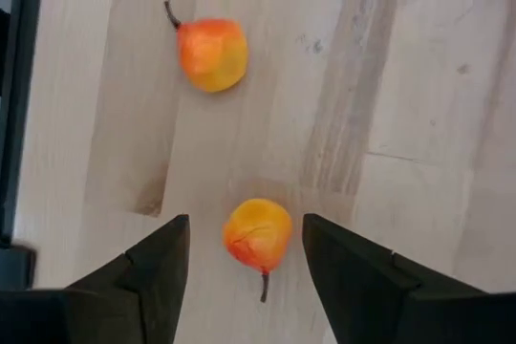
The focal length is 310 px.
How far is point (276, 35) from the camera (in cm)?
14.6
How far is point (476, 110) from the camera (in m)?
0.130
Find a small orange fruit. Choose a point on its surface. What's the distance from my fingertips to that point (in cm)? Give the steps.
Where the fingertips would meet: pixel (245, 227), depth ≈ 10.9 cm
Small orange fruit: pixel (257, 229), depth ≈ 13.0 cm
Ahead = object depth - fingertip depth = 13.0 - 10.9 = 2.1 cm
Right of the fingertips ≈ 0.7 cm
Down from the fingertips ≈ 0.5 cm
Straight-line distance = √(ahead² + right² + down²) = √(2.1² + 0.7² + 0.5²) = 2.3 cm
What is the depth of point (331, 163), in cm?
14.4
